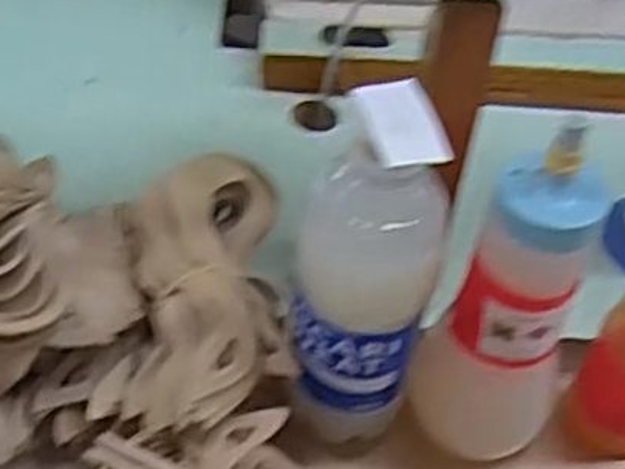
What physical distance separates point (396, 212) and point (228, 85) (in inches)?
11.52

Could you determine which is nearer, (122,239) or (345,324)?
(345,324)

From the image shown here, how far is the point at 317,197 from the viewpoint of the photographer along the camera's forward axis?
16.08 inches

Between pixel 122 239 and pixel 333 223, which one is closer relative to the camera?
pixel 333 223

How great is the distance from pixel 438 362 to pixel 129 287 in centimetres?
16.2

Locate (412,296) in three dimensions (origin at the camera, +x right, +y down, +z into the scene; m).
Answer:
(0.043, 0.027, 0.416)

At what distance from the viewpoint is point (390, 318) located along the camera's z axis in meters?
0.419

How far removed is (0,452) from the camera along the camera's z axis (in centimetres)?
44.7

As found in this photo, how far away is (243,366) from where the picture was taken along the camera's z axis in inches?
17.27

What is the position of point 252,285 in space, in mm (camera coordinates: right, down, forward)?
(-29, 25, 458)

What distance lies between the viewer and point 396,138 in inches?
14.38

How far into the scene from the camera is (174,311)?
0.442m

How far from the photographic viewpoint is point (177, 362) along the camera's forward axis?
1.426 ft

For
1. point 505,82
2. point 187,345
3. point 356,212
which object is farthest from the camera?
point 505,82

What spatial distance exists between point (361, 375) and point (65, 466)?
0.163m

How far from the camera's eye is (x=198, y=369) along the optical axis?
1.397ft

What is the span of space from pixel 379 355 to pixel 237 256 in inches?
3.30

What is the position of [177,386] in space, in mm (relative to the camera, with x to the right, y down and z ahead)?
(-62, 69, 430)

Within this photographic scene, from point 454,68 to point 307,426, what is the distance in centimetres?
19.2

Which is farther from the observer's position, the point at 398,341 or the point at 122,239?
the point at 122,239

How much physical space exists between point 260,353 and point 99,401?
79 millimetres

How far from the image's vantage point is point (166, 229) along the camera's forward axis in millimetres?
442

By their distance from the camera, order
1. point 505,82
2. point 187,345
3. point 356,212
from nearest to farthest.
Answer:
point 356,212 → point 187,345 → point 505,82
